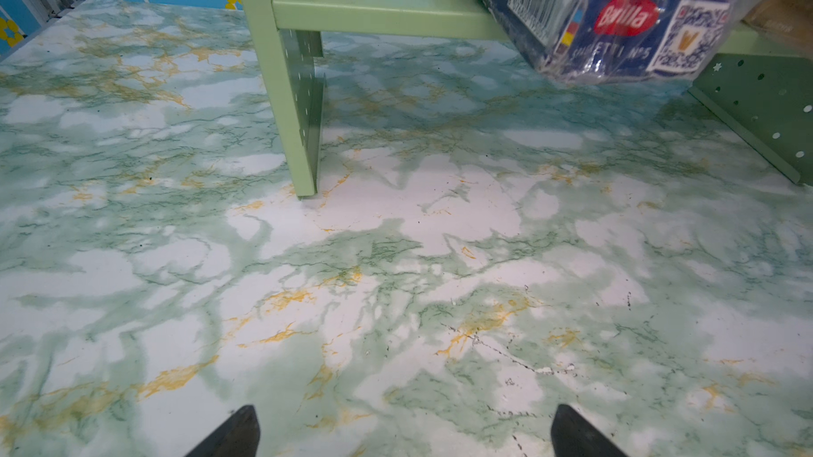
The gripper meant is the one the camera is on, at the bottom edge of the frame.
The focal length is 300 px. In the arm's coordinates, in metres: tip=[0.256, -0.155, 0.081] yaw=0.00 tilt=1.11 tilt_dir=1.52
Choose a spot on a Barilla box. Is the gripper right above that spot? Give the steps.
Barilla box: pixel (594, 41)
Going straight down, the gripper lands at: (385, 447)
Gap right in the image: about 0.059 m
Gap up in the image: about 0.097 m
Image right, in the arm's axes = (cos(yaw), sin(yaw)) = (cos(0.00), sin(0.00)) = (1.000, 0.000)
Image up, in the arm's axes = (-sin(yaw), cos(yaw)) = (0.000, 1.000)
Move = gap right * image right + gap up * image up = 0.059 * (1.000, 0.000) + 0.097 * (0.000, 1.000) = (0.059, 0.097) m
Target = tip + move = (0.256, -0.155) + (0.059, 0.097) = (0.315, -0.058) m
Distance to move = sqrt(0.059^2 + 0.097^2) = 0.114 m
Lined up (within 0.02 m)? 0.114 >= 0.02, so no
